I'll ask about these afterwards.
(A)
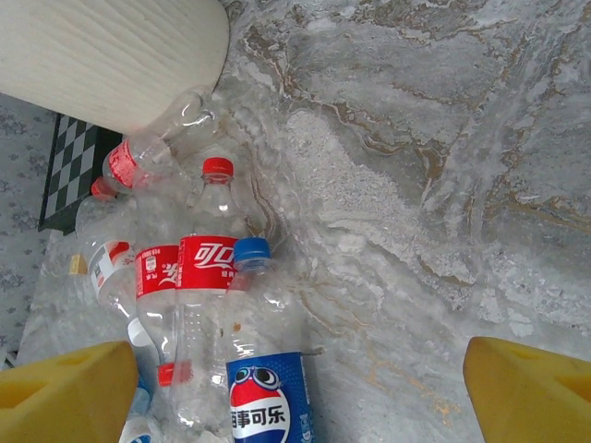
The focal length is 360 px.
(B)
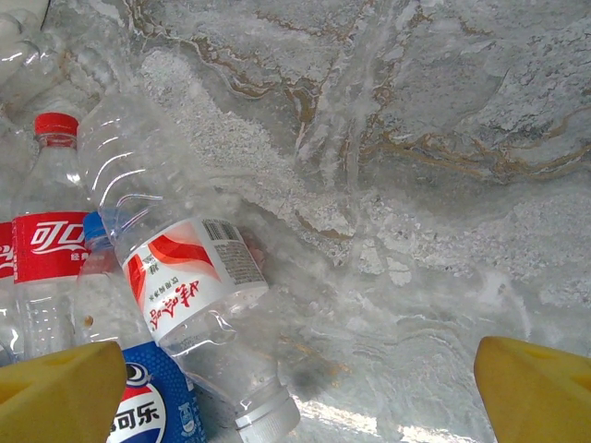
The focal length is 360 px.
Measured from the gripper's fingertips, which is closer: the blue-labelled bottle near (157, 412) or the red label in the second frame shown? blue-labelled bottle
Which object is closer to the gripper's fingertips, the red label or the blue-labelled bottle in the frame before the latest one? blue-labelled bottle
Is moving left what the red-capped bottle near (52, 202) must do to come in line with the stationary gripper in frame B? no
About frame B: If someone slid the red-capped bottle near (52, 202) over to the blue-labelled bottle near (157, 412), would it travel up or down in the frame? down
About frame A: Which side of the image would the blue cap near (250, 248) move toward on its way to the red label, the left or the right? left
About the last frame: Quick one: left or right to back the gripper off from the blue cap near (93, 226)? right
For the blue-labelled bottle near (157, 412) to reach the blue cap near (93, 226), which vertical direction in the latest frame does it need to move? up
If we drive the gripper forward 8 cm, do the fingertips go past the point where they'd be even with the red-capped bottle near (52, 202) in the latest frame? no
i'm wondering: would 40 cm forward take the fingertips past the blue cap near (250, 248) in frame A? yes
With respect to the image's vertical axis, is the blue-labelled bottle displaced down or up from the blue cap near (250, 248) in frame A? down
